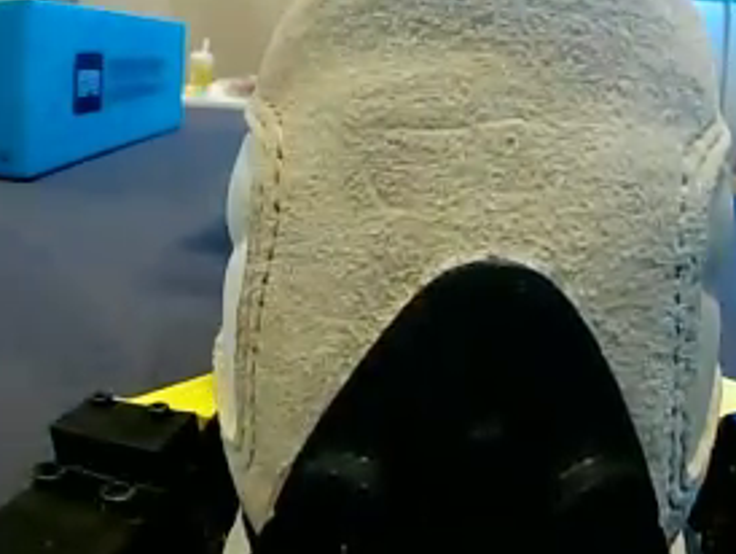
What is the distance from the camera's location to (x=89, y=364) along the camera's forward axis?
0.179 meters

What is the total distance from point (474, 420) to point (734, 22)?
2121 mm

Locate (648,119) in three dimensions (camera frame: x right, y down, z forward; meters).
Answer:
(0.031, -0.017, 0.055)

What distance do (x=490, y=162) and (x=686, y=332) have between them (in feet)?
0.099

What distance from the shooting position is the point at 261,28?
238.1 cm

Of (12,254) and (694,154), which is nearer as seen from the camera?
(694,154)

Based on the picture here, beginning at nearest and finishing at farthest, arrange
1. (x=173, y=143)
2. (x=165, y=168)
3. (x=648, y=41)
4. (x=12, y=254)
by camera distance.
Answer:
(x=648, y=41)
(x=12, y=254)
(x=165, y=168)
(x=173, y=143)

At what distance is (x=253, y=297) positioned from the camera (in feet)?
0.216

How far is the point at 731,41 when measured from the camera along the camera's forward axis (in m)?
1.553

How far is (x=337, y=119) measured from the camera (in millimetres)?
62

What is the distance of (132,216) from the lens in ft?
1.119

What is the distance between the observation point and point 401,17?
58 mm

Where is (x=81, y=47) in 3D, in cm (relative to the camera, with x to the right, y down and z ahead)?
(-26.7, -18.7, 43.7)

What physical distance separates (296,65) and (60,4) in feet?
1.446

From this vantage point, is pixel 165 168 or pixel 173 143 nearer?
pixel 165 168

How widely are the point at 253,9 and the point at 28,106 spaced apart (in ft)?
7.465

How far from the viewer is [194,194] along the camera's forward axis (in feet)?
1.322

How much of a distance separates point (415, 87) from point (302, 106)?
14 millimetres

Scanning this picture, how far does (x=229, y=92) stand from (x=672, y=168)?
1.953 metres

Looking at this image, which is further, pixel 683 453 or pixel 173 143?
pixel 173 143

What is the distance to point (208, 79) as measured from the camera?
6.160 ft

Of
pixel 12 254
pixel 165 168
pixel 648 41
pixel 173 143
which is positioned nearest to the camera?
pixel 648 41

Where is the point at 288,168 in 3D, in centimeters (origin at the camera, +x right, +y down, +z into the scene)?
(-0.9, -1.2, 6.4)
